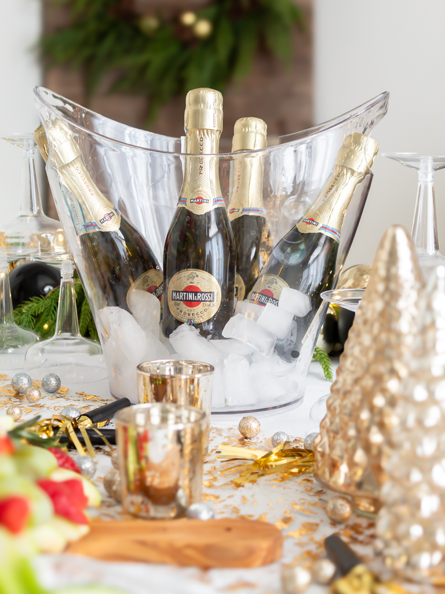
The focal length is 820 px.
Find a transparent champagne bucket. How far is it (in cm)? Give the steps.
Pixel: (150, 216)
Edges: (42, 87), (300, 401)
Span in pixels = √((300 − 42)² + (401 − 87)²) = 406 px
Physical span ≈ 33.1 cm
Distance from the camera = focal length × physical span / span in pixels = 820 × 33.1 / 406 = 66.9 cm
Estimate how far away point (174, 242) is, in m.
0.686
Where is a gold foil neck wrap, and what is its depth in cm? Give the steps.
Pixel: (340, 187)
Edges: (315, 232), (367, 137)
Span in pixels = √((367 − 315)² + (232 − 137)²) = 108 px
Physical span ≈ 8.8 cm
Distance from the camera = focal length × physical span / span in pixels = 820 × 8.8 / 108 = 66.8 cm
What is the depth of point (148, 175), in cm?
69.5
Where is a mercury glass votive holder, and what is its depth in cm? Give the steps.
Pixel: (159, 458)
Edges: (159, 518), (161, 402)
Span in pixels = √((161 − 159)² + (518 − 402)²) = 116 px
Physical span ≈ 6.5 cm
Distance from the camera = focal length × physical span / span in pixels = 820 × 6.5 / 116 = 45.9 cm
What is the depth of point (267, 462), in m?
0.541
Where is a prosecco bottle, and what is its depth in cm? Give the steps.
Pixel: (199, 229)
Edges: (201, 332), (204, 89)
Span in pixels = √((204 − 201)² + (332 − 89)²) = 243 px
Physical span ≈ 19.4 cm
Distance from the camera = focal length × physical span / span in pixels = 820 × 19.4 / 243 = 65.5 cm
